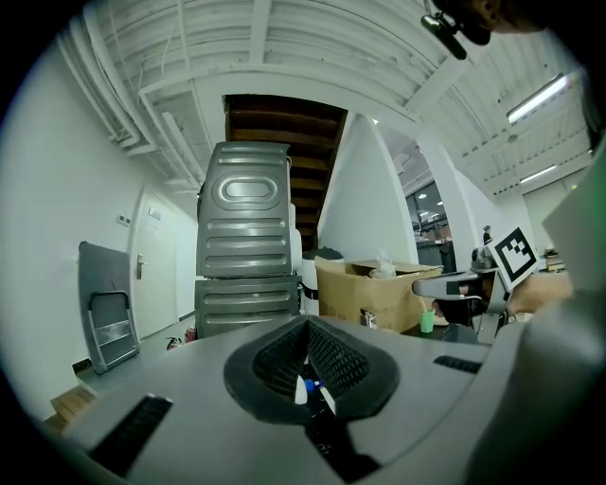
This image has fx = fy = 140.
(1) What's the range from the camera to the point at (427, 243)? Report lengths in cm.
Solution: Roughly 104.0 cm.
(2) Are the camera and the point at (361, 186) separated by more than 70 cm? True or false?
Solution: True.
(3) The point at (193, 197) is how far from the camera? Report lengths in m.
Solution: Roughly 2.728 m.
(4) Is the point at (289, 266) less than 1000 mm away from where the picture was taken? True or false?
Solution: True.
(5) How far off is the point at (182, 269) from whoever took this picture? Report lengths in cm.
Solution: Roughly 229.5 cm.
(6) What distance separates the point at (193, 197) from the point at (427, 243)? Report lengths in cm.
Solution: Roughly 417.0 cm.
